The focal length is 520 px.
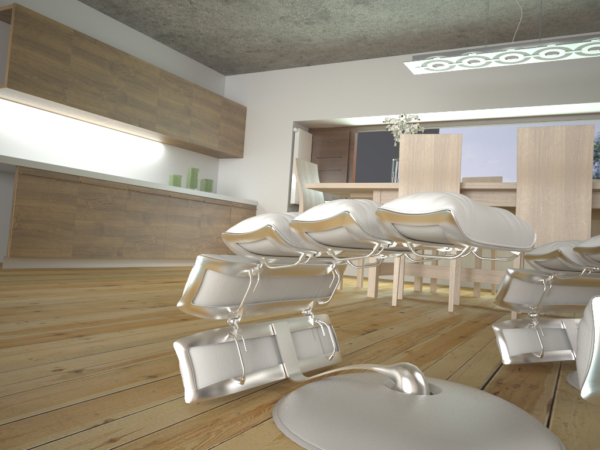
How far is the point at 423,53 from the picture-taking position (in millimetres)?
5575

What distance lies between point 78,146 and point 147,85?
0.90 m

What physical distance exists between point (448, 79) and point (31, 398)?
16.9ft

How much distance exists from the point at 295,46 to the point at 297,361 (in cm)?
492

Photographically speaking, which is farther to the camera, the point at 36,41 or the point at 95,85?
the point at 95,85

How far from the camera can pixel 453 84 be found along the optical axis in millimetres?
5386

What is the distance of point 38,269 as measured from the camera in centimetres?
385

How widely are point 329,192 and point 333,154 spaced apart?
2571 millimetres

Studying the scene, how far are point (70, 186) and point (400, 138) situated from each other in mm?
2646

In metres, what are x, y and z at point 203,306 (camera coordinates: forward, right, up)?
(1.04, -0.19, -0.20)

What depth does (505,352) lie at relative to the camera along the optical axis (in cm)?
155

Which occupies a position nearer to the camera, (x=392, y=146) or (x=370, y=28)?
(x=370, y=28)

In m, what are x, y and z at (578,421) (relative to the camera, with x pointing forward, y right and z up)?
(1.09, 0.59, -0.45)

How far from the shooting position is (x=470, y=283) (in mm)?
5135

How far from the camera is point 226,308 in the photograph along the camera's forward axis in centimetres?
108

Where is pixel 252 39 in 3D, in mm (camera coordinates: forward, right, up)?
(5534, -503, 1810)

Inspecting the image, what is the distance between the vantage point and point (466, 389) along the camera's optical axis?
1.06 metres

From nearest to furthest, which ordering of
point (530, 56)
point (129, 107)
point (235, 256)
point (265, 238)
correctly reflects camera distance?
point (265, 238) → point (235, 256) → point (530, 56) → point (129, 107)

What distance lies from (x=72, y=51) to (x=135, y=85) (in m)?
0.71

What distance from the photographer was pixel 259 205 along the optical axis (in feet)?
21.1

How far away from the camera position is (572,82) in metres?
4.85

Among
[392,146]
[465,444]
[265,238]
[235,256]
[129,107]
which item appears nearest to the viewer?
[465,444]

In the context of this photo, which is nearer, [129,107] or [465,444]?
[465,444]
